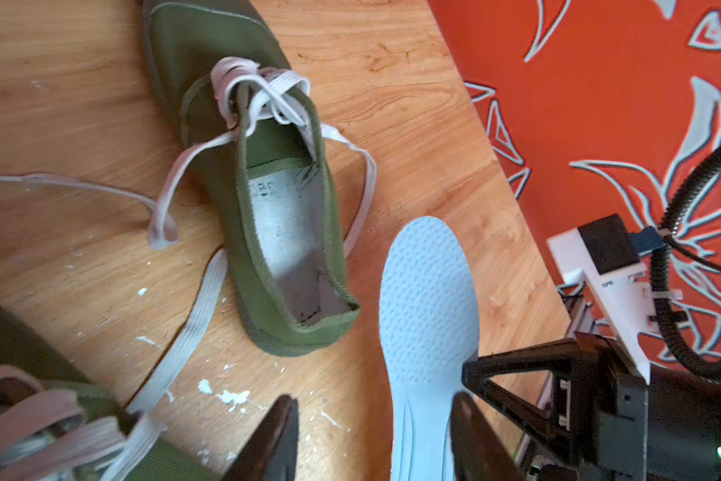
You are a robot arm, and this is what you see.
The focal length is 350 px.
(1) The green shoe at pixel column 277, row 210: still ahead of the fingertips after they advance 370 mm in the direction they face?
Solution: no
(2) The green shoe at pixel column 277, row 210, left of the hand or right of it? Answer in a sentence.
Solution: It's left for the green shoe at pixel column 277, row 210.
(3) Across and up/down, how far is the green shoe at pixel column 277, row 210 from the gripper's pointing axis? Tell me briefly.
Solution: You'd move 70 mm to the left and 30 mm down.
